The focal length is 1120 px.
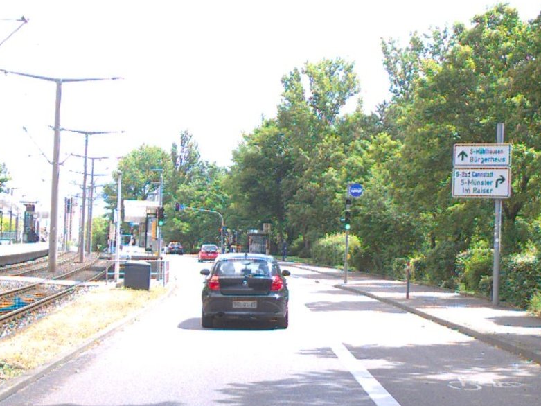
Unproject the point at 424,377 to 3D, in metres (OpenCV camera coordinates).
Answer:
(1.91, 2.05, 13.73)

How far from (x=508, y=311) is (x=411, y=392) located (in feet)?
47.5

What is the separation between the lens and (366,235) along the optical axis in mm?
60272

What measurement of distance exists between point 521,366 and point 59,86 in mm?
46626

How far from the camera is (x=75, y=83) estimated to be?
59020 mm

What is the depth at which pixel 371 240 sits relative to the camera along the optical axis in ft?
208

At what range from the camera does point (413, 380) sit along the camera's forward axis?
13339mm

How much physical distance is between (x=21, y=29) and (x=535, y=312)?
14.6 metres

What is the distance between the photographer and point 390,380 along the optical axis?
1331cm

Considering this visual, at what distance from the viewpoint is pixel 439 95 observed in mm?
32559

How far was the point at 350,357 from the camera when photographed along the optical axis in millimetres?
16088

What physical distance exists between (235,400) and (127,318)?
1185 centimetres

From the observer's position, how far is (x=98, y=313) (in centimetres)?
2270

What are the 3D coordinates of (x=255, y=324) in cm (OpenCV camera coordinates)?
(-32, 239, 2301)

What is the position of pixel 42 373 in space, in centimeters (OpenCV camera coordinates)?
(-267, 191, 1305)

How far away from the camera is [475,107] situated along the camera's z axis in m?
32.1

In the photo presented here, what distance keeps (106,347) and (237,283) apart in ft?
13.5
